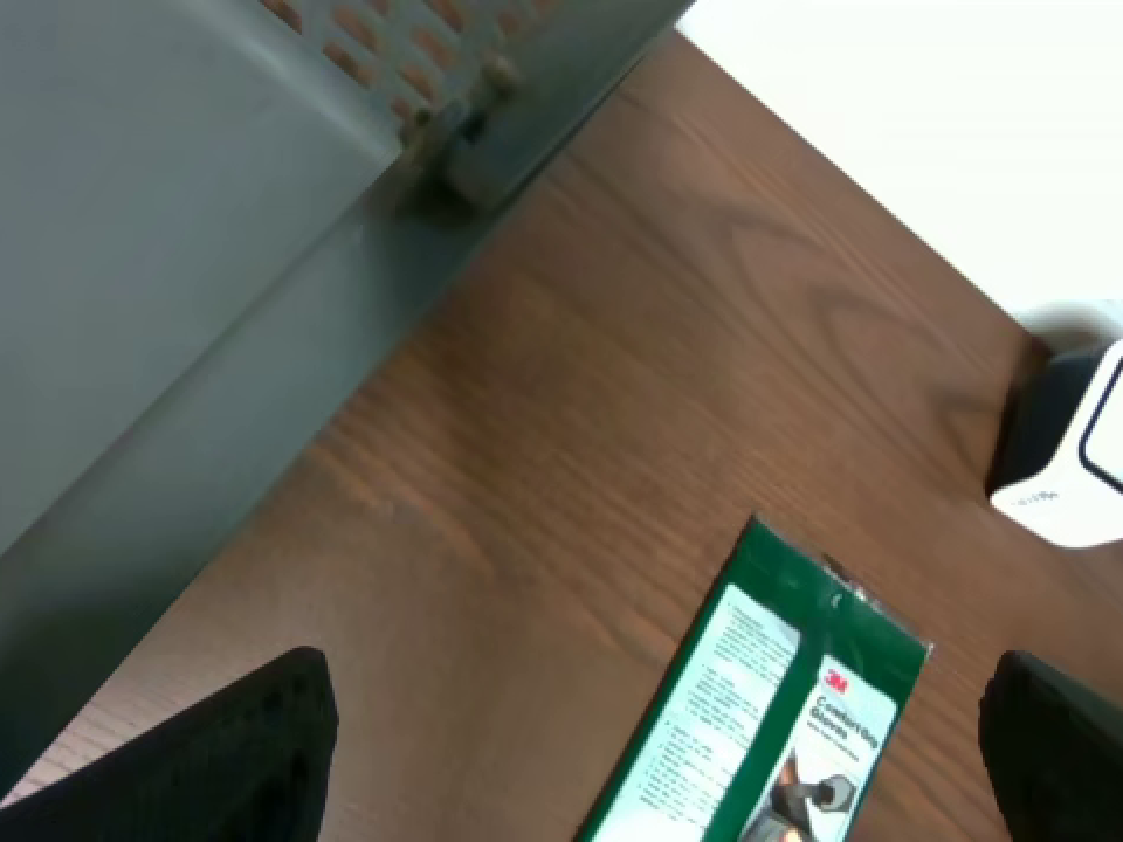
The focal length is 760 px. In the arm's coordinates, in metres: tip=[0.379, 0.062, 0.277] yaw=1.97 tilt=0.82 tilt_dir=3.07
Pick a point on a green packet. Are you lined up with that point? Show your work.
Green packet: at (775, 712)
Where the gripper would land, going straight down: (382, 638)
Offset right in the image ≈ 0.202 m
Offset up in the image ≈ -0.038 m
Image right, in the arm's axes = (cos(yaw), sin(yaw)) = (cos(1.97), sin(1.97)) = (-0.389, 0.921)
Image up, in the arm's axes = (-sin(yaw), cos(yaw)) = (-0.921, -0.389)
Move = offset right × image right + offset up × image up = 0.202 × (-0.389, 0.921) + (-0.038) × (-0.921, -0.389) = (-0.044, 0.201) m
Goal = tip + move = (0.379, 0.062) + (-0.044, 0.201) = (0.335, 0.263) m
Distance to move = √((-0.044)² + 0.201²) = 0.206 m
Lined up (within 0.02 m)? 0.206 ≥ 0.02, so no
